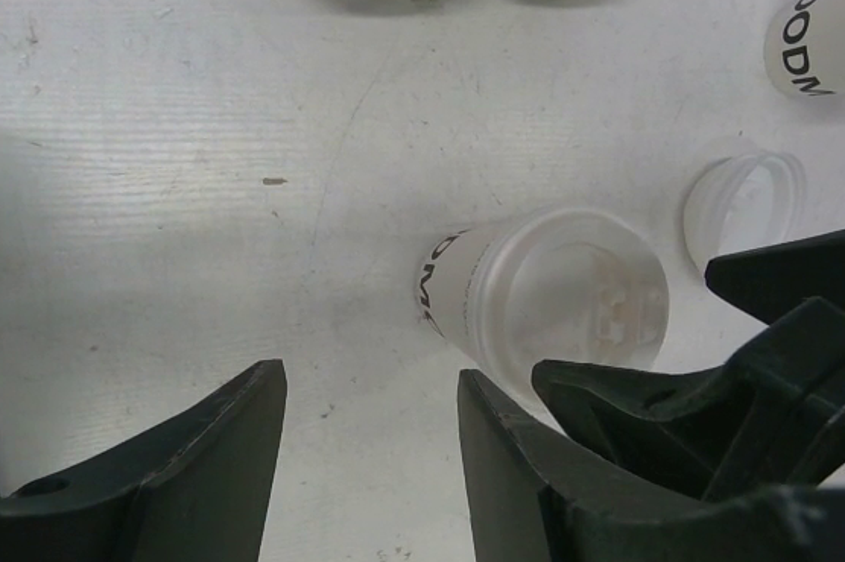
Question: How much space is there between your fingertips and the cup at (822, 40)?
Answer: approx 38.6 centimeters

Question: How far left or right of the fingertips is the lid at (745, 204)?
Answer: Estimate: 23.6 centimeters right.

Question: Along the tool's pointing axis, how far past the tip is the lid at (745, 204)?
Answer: Something like 22.2 centimeters.

